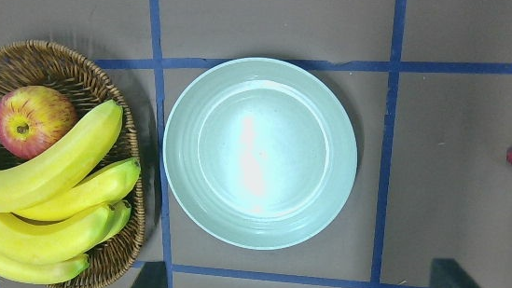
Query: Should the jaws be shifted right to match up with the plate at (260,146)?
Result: Nope
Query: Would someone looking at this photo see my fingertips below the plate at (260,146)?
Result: Yep
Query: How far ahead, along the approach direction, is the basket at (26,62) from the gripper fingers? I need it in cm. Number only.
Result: 31.0
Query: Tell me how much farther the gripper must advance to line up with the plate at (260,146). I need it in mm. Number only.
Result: 298
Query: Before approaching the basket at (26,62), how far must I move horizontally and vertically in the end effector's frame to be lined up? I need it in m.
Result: left by 0.268; up by 0.081
